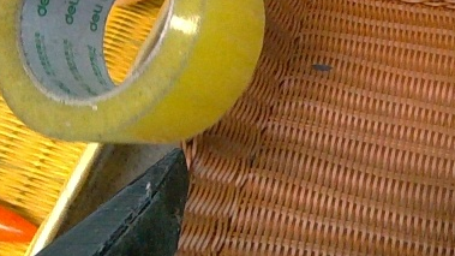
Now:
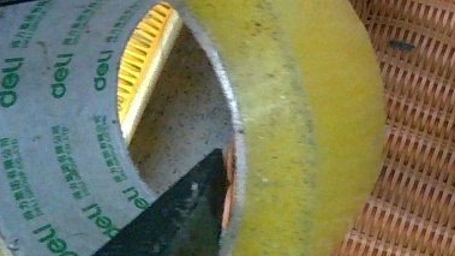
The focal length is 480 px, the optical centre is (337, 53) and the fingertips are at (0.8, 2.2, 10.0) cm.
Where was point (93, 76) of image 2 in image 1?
[89, 19]
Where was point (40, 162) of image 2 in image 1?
[55, 54]
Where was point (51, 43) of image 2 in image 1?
out of view
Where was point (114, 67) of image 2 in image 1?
[103, 20]
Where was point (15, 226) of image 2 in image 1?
[41, 74]
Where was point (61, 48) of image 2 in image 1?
out of view
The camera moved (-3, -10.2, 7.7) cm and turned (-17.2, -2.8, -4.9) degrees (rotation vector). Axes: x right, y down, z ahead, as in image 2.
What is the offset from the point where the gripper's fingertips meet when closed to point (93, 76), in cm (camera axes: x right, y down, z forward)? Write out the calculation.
Same point in image 1: (89, 19)
Lens distortion: small
Without the rotation = (89, 19) rotated by (17.2, 2.8, 4.9) degrees = (111, -153)
Disparity in y = -153 − 76 = -229 px
Pixels from centre = -153 − 53 = -206 px
Depth = (focal length × move down − pixels from centre × move ahead) / disparity = (480 × (-10.2) − (-206) × 7.7) / (-229) = (-4896 − (-1586.2)) / (-229) = -3309.8 / (-229) = 14.5 cm
Right of the camera = (x − centre x) × depth / focal length = (93 − 337) × 14.5 / 480 = -7.4 cm
Down from the camera = (y − centre y) × depth / focal length = (76 − 53) × 14.5 / 480 = 0.7 cm
Offset = (right, down, depth) − fingertips = (-7.4, 0.7, 14.5) − (0.8, 2.2, 10.0) = (-8.2, -1.5, 4.5) cm
If I closed now, would that point be between the fingertips? no
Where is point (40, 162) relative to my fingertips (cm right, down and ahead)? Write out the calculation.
Same point in image 1: (55, 54)
Lens distortion: small
Without the rotation = (55, 54) rotated by (17.2, 2.8, 4.9) degrees = (79, -117)
Disparity in y = -117 − 162 = -279 px
Pixels from centre = -117 − 53 = -170 px
Depth = (focal length × move down − pixels from centre × move ahead) / disparity = (480 × (-10.2) − (-170) × 7.7) / (-279) = (-4896 − (-1309)) / (-279) = -3587 / (-279) = 12.9 cm
Right of the camera = (x − centre x) × depth / focal length = (40 − 337) × 12.9 / 480 = -8.0 cm
Down from the camera = (y − centre y) × depth / focal length = (162 − 53) × 12.9 / 480 = 2.9 cm
Offset = (right, down, depth) − fingertips = (-8.0, 2.9, 12.9) − (0.8, 2.2, 10.0) = (-8.8, 0.7, 2.9) cm
If I closed now, would that point be between the fingertips? no
